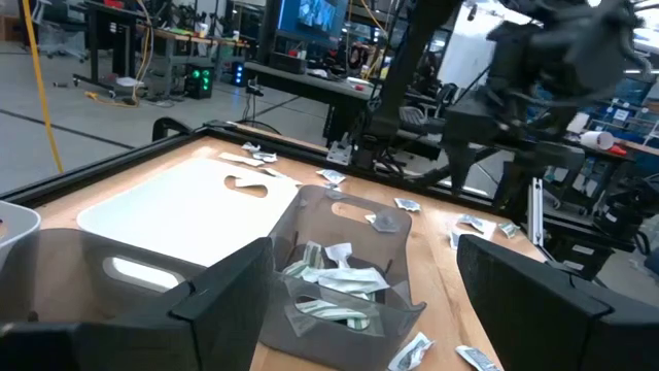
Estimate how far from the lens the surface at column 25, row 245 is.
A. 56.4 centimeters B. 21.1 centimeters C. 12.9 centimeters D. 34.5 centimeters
B
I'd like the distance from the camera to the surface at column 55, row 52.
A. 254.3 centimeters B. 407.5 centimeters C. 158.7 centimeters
B
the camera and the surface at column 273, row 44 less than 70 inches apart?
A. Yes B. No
A
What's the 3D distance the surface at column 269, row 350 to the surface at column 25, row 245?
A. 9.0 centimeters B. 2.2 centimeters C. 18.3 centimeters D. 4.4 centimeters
C
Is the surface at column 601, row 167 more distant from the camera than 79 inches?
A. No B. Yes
B
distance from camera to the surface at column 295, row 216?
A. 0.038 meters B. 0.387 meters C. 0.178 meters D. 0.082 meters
B
